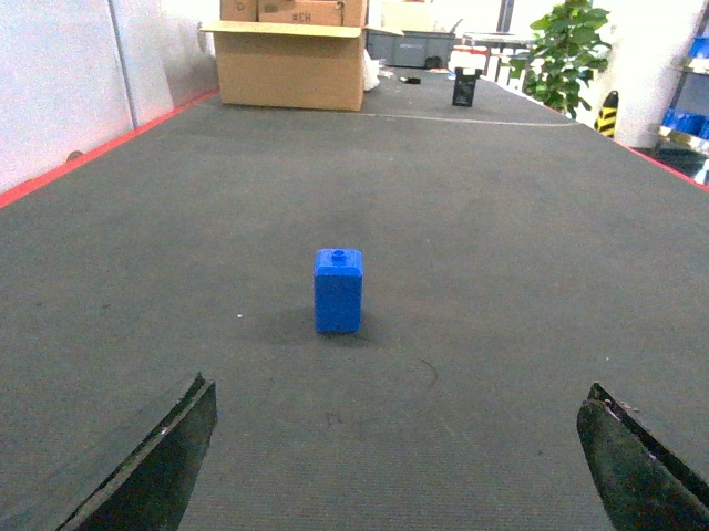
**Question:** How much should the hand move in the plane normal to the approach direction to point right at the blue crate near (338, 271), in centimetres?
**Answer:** 3.1 centimetres to the left, 13.9 centimetres down

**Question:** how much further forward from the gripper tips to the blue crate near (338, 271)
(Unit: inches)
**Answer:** 11.3 inches

